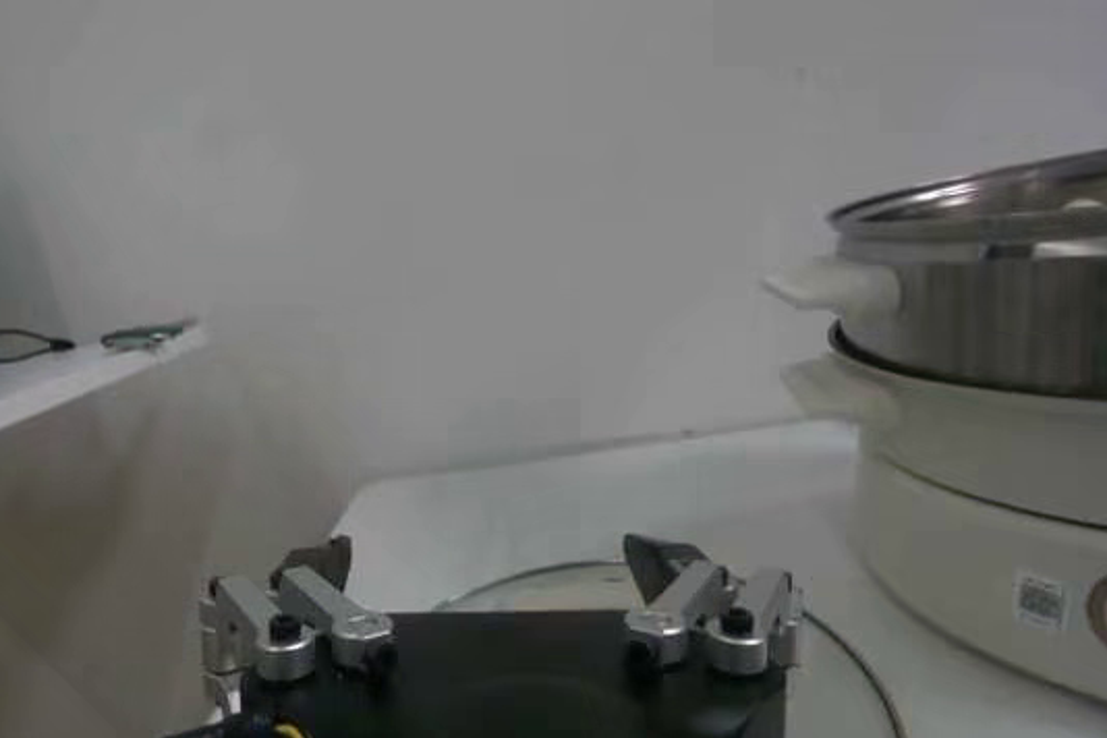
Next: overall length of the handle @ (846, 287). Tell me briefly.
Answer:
Probably 6.6 cm.
